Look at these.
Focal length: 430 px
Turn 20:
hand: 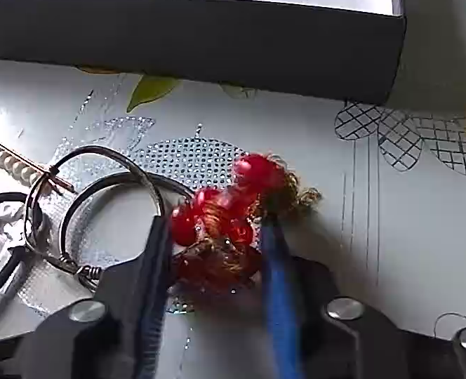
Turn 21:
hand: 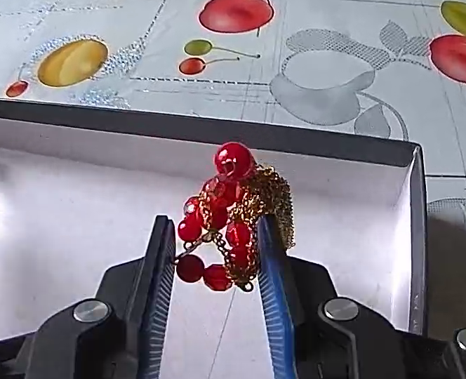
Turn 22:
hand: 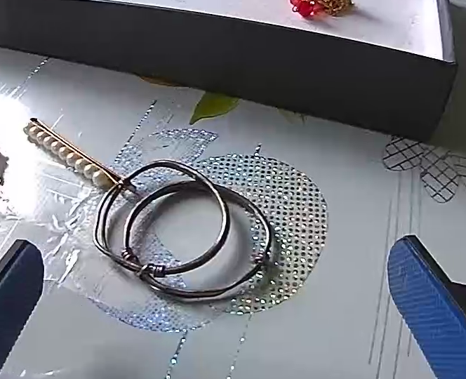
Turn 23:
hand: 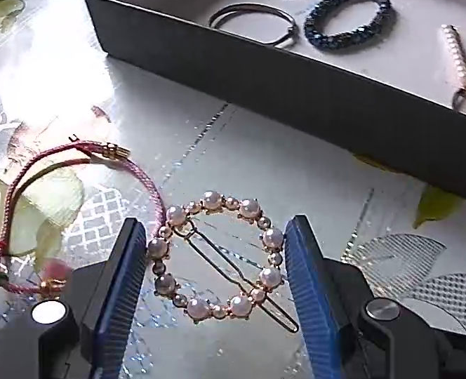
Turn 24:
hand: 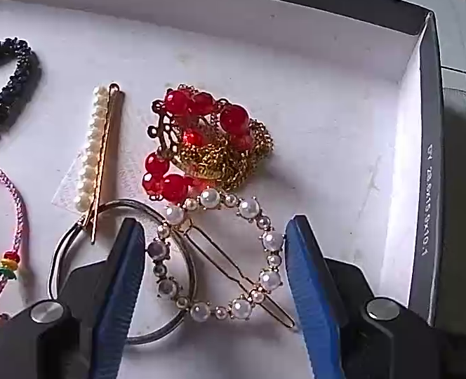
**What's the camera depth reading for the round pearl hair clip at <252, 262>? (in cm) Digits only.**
13.7

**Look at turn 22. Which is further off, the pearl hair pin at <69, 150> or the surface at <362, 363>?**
pearl hair pin at <69, 150>

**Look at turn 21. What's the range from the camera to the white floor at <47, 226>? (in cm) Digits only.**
19.5

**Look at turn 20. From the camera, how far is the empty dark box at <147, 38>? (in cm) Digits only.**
16.4

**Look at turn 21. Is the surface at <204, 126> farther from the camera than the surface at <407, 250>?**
Yes

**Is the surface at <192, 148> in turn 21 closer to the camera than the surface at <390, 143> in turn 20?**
No

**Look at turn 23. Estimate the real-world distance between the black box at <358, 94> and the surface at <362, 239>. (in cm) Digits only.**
5.4

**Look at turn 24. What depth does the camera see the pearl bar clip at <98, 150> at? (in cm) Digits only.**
14.9

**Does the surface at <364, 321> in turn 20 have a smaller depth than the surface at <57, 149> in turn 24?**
Yes

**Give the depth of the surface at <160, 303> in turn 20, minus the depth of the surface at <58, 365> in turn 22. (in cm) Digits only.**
-2.1

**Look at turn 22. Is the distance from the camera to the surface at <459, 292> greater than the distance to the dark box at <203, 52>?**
No

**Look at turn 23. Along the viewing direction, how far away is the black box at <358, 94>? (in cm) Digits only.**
15.3

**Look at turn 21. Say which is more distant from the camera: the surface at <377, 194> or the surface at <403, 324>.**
surface at <377, 194>

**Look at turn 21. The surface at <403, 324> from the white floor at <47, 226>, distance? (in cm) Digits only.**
16.1

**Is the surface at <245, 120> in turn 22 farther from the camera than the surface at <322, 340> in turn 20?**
Yes

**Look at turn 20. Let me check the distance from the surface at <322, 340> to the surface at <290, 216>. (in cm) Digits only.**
6.2

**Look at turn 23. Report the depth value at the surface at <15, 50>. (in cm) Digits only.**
24.1

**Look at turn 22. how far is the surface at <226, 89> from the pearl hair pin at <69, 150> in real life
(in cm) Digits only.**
7.5

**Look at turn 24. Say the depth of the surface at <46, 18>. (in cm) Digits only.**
18.7

